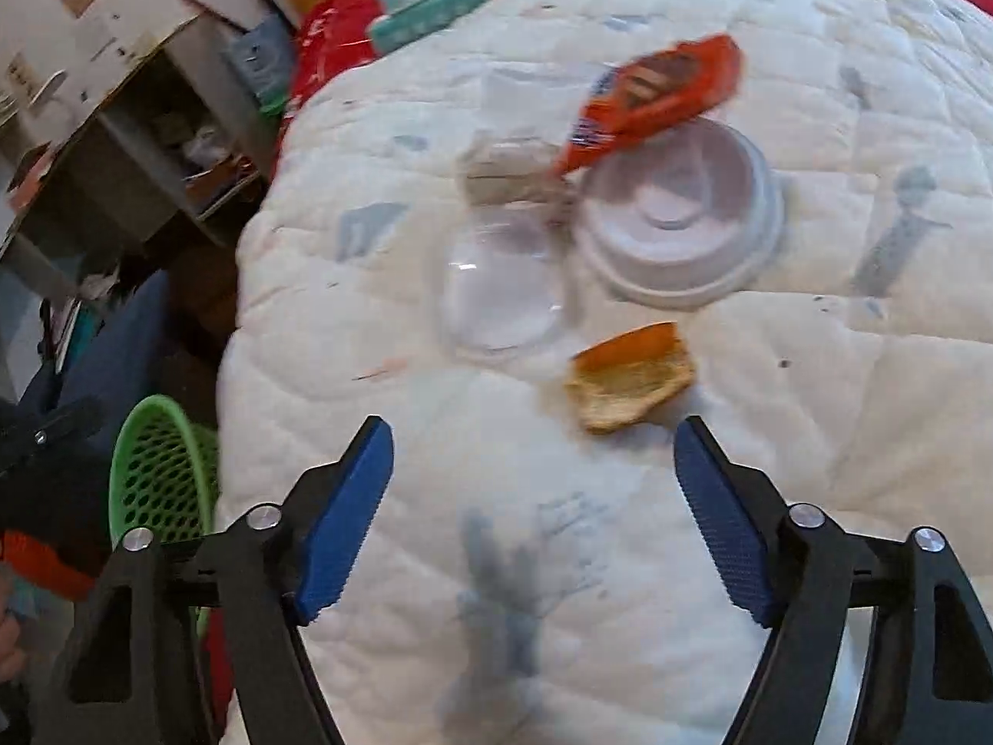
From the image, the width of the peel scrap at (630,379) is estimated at 29 mm.
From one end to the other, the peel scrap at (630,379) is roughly 45 mm.
